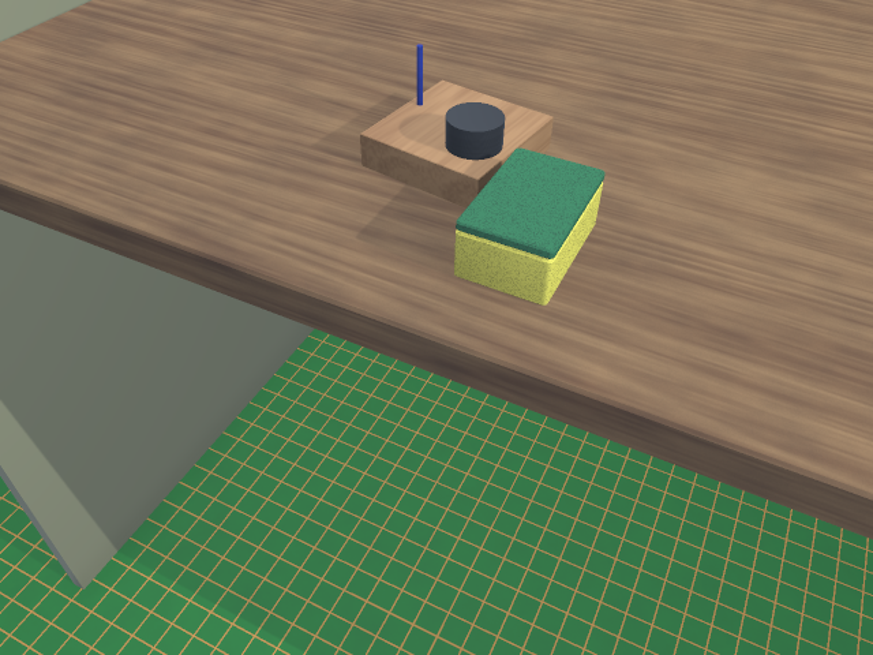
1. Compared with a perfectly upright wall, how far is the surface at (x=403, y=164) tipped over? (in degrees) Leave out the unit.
0
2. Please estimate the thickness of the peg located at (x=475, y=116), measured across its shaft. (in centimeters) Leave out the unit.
3.9
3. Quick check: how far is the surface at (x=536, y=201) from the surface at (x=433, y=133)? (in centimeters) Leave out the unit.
11.8
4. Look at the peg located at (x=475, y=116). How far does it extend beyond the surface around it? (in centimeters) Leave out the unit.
2.0
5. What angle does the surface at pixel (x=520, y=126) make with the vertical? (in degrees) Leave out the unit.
90
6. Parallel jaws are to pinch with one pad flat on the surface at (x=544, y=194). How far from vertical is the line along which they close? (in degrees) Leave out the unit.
0
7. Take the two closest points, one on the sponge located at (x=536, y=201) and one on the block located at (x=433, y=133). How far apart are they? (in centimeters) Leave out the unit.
1.2
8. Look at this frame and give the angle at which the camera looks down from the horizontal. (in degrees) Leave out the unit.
44
